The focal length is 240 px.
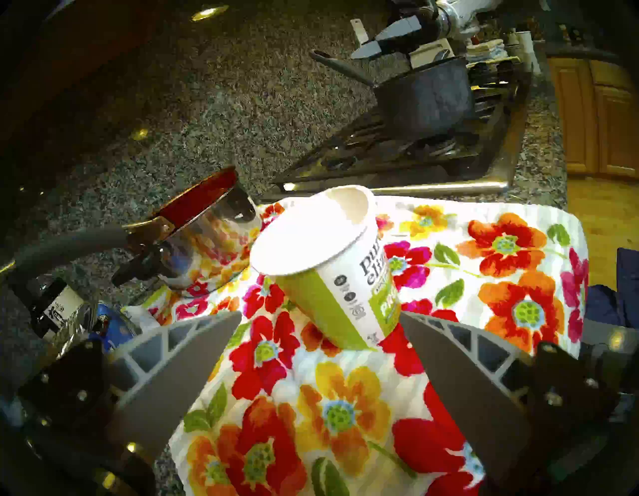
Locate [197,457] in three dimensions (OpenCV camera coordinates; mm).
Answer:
(-86, 147, 142)

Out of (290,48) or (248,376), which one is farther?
(290,48)

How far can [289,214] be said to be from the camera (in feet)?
0.609

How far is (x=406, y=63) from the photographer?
1042 mm

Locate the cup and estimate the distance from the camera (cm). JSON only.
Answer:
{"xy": [331, 263], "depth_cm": 12.0}

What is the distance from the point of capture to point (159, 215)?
25.8 cm

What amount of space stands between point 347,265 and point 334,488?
0.119m

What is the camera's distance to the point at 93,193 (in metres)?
0.411

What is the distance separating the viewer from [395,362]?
15.3 centimetres

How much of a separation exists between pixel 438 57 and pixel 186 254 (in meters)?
1.288

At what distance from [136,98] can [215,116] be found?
18.2 cm

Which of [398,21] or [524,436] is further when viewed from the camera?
[398,21]

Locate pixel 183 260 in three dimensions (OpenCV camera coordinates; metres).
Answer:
(-0.175, 0.015, 0.302)

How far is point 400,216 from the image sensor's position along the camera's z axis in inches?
10.97

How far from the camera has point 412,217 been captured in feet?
0.872

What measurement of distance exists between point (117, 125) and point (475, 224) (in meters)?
0.637

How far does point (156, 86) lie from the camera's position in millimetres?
451

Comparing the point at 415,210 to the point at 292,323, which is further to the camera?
the point at 415,210
